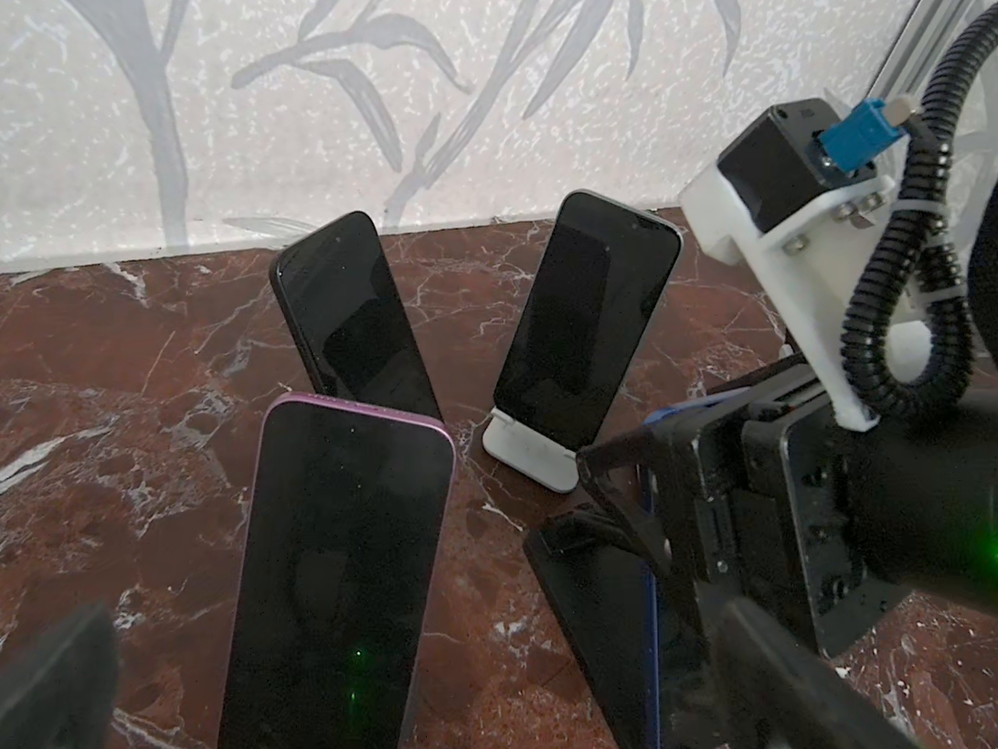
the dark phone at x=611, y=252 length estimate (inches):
5.6
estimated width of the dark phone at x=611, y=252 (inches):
2.7
